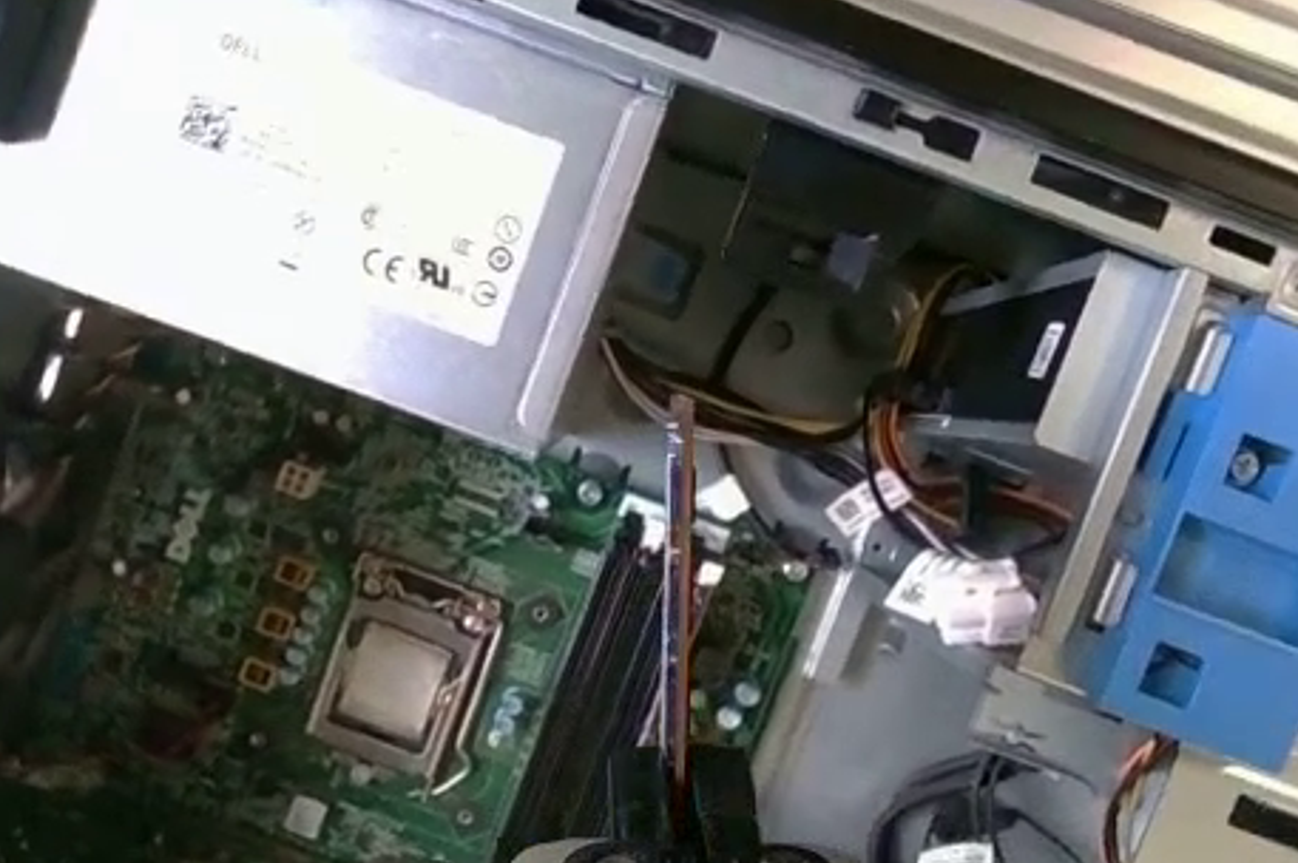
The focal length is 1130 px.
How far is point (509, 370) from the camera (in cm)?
22.7
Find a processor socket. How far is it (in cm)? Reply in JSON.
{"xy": [421, 637], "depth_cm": 37.2}
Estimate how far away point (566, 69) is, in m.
0.222
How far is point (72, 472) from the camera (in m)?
0.303
